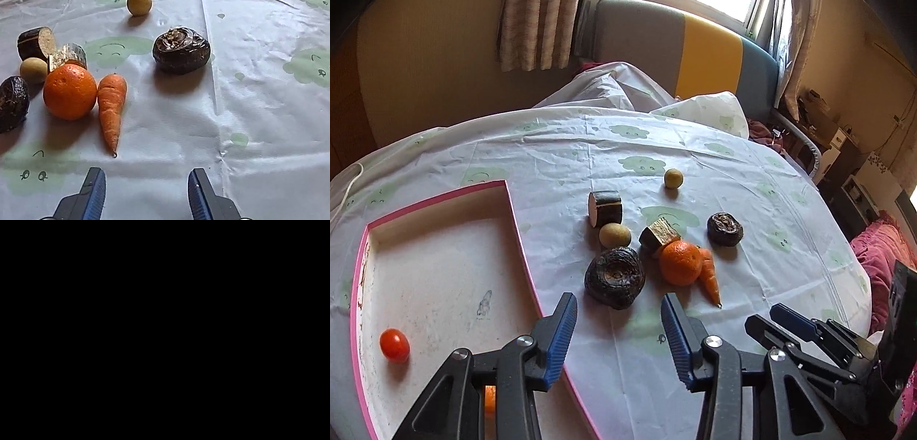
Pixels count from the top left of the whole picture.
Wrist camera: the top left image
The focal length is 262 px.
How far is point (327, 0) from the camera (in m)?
0.228
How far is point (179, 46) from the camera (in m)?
0.185
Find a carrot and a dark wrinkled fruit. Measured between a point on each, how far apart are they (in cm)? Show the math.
Carrot: at (112, 109), depth ≈ 17.1 cm
Dark wrinkled fruit: at (7, 99), depth ≈ 18.0 cm
Gap in the image plane ≈ 8.3 cm
Depth gap = 18.0 - 17.1 = 0.9 cm
Total distance = √(gap in the image plane² + depth gap²) = √(8.3² + 0.9²) = 8.3 cm
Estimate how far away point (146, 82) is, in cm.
19.8
